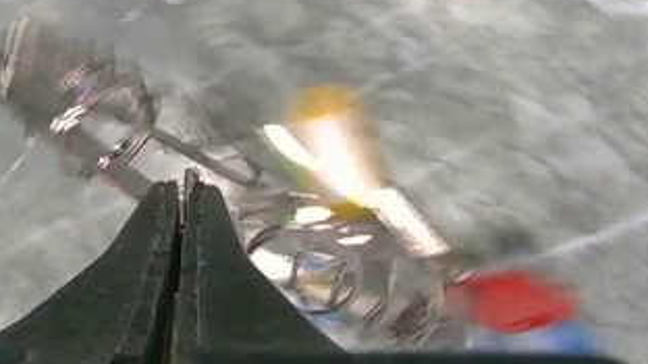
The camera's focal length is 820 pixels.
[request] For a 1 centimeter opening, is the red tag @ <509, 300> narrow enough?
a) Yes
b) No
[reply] b
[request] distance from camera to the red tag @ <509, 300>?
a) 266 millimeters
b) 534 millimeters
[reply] a
